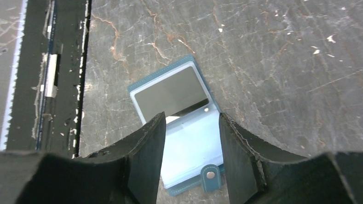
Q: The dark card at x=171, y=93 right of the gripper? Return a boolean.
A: false
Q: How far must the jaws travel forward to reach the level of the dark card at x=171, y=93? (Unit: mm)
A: around 81 millimetres
